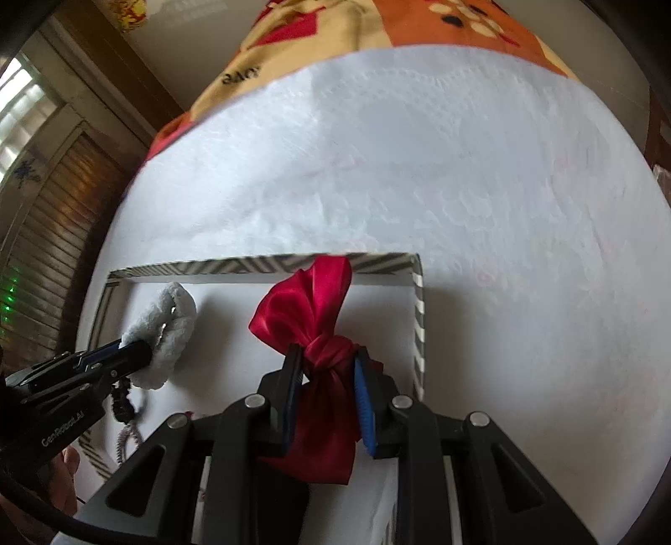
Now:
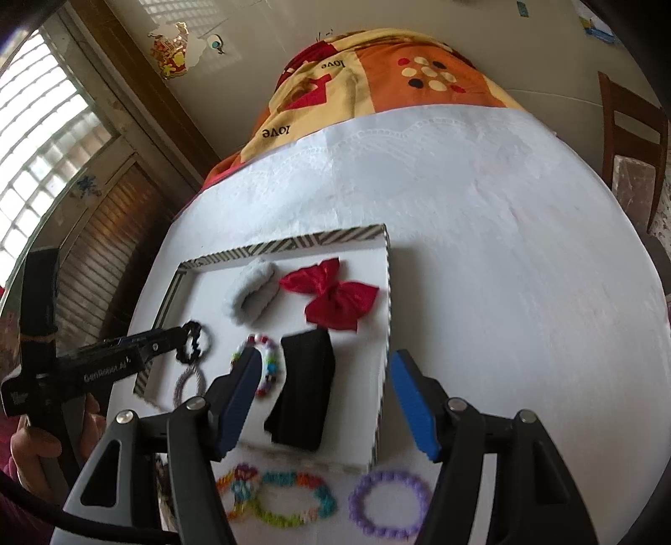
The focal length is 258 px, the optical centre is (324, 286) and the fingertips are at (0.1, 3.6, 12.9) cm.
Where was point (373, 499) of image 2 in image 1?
out of view
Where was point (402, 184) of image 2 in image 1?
[438, 161]
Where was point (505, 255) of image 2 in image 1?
[590, 322]
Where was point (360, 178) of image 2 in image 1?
[365, 145]
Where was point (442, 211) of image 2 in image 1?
[504, 221]
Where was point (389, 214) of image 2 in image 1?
[415, 214]
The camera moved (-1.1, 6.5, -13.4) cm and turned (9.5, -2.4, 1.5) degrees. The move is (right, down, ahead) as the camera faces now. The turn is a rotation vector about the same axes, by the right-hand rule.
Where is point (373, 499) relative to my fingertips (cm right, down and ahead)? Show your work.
In image 1: out of view, so can't triangulate
Estimated depth ~ 15.1 cm
Right of the camera ~ 4.0 cm
Down from the camera ~ 17.1 cm
From the fingertips = (right, down, depth) - fingertips = (4.0, 17.1, 15.1) - (0.1, 3.6, 12.9) = (3.9, 13.5, 2.2) cm
Would closing now pinch that exact spot? no
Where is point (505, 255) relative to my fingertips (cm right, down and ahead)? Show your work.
In image 1: (590, 322)
Lens distortion: too large to triangulate
Estimated depth ~ 21.8 cm
Right of the camera ~ 18.9 cm
Down from the camera ~ -3.3 cm
From the fingertips = (right, down, depth) - fingertips = (18.9, -3.3, 21.8) - (0.1, 3.6, 12.9) = (18.8, -6.9, 8.9) cm
Would closing now pinch that exact spot? no
